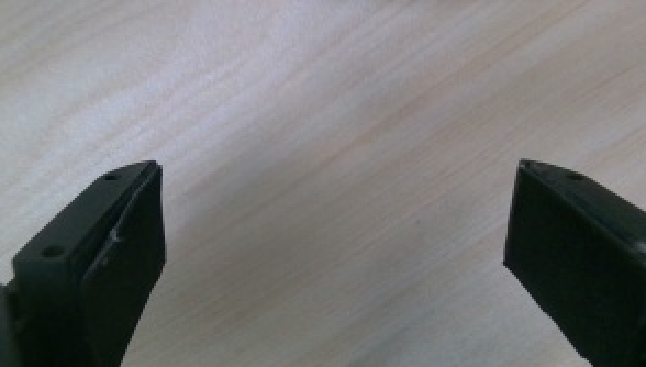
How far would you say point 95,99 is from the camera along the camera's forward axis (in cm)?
13.1

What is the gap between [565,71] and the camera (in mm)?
156

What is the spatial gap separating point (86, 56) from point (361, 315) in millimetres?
112

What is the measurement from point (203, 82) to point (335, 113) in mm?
40

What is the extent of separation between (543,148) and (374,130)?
2.18 inches

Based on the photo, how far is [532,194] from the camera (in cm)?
9.3

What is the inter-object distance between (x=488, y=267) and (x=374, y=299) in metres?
0.038

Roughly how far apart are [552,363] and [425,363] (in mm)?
42

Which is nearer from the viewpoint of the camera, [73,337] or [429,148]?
[73,337]

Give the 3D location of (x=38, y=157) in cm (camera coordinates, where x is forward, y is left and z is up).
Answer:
(12.9, 8.1, 0.7)

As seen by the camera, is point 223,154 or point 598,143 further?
point 598,143

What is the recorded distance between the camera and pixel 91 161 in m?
0.132

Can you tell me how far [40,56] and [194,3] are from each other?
0.152ft

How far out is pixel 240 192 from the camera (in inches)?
5.50

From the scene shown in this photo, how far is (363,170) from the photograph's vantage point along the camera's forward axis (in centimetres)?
14.6

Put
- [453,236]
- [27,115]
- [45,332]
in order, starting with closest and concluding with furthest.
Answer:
[45,332] < [27,115] < [453,236]

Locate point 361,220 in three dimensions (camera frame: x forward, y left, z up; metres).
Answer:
(0.147, -0.011, -0.011)

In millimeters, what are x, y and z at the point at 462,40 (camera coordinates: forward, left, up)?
(149, -43, 45)

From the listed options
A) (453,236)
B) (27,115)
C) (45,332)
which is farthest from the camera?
(453,236)

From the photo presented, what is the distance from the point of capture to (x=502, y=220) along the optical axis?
0.509 ft

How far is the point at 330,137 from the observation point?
0.143 metres

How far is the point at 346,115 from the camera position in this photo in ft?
0.472

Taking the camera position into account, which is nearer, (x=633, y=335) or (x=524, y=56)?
(x=633, y=335)
